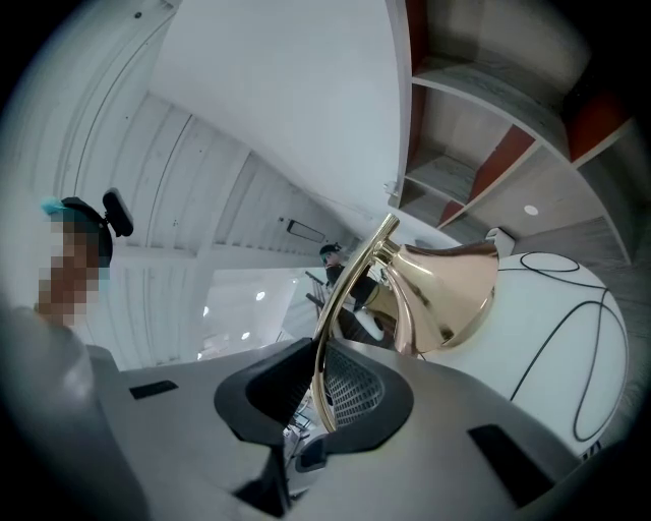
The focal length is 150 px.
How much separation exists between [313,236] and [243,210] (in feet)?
4.80

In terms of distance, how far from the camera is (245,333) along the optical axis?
357.2 cm

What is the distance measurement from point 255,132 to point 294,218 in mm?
1920

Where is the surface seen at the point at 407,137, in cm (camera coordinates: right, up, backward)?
(18.3, 27.2, -26.8)

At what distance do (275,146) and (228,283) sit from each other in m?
2.49

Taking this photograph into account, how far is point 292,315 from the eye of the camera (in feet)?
13.92

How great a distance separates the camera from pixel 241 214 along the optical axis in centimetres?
185.5

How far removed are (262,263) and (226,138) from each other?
189.2cm

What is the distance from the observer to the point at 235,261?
1991mm

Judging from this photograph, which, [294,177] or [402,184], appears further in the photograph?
[294,177]

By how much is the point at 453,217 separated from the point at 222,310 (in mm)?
3571

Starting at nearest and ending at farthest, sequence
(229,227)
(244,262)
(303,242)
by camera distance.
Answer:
(229,227) → (244,262) → (303,242)

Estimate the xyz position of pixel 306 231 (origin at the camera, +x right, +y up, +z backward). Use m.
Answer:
(-0.343, 0.491, -2.716)

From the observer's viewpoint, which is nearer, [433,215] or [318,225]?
[433,215]

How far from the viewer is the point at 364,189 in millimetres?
1087

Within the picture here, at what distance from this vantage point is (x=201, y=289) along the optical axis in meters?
1.61

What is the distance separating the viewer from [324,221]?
3.71 meters

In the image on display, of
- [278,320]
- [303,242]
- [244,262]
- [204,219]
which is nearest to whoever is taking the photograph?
[204,219]

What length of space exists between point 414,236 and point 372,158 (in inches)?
43.64

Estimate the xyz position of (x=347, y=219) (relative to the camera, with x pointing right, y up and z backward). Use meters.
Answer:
(0.406, 0.744, -2.819)

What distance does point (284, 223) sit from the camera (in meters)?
2.66

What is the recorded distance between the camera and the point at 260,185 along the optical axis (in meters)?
1.86
